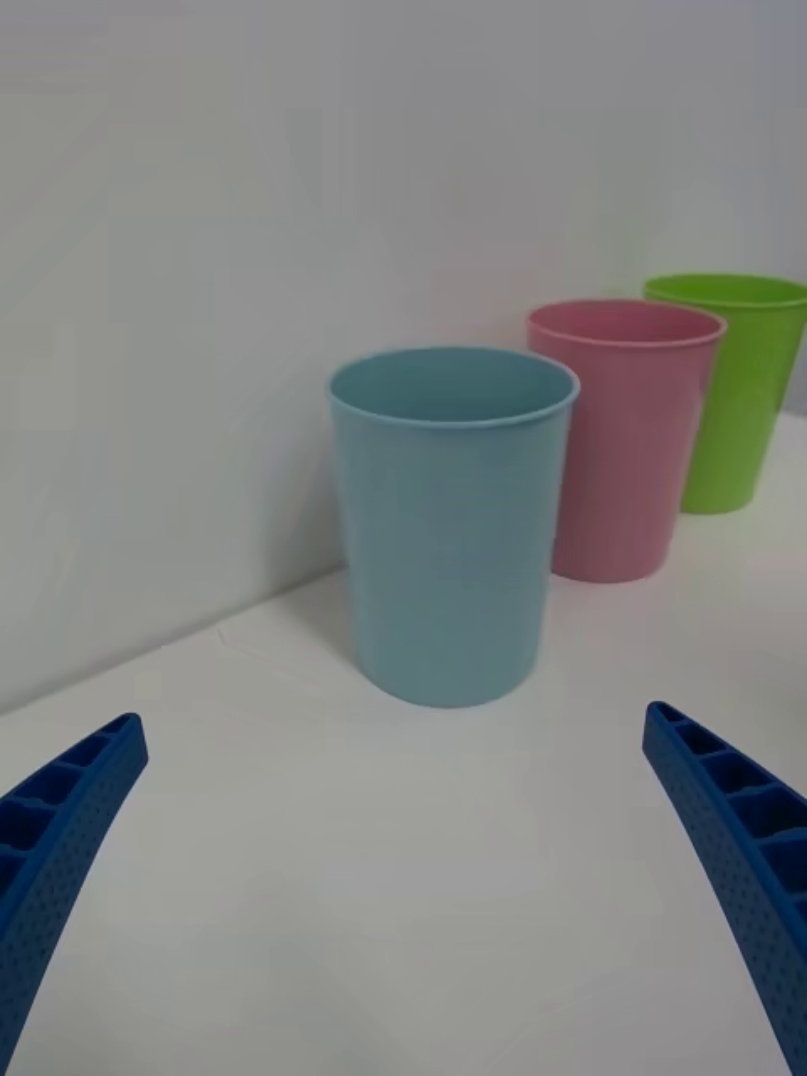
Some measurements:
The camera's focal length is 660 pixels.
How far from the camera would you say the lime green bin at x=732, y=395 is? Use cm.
64.1 centimeters
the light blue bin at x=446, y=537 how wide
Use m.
0.146 meters
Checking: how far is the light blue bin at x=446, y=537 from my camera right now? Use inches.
15.9 inches
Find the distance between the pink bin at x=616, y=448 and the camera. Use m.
0.548 meters
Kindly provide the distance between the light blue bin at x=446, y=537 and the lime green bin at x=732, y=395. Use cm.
40.3 centimeters
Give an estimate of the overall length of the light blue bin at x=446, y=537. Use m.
0.268 meters
